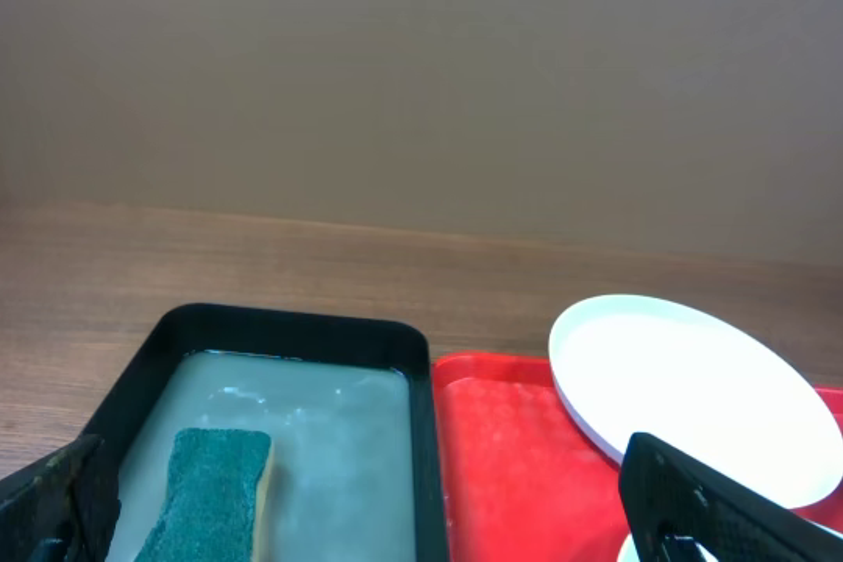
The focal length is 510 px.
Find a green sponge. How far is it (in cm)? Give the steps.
Pixel: (206, 528)
Edge pixels: (167, 492), (263, 505)
Size in pixels = √((263 - 167)² + (505 - 492)²) = 97 px
Real size ≈ 4.8 cm
Depth = focal length · real size / size in pixels = 510 · 4.8 / 97 = 25.2 cm
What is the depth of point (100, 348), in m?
0.39
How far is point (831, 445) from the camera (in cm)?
32.1
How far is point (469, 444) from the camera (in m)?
0.33
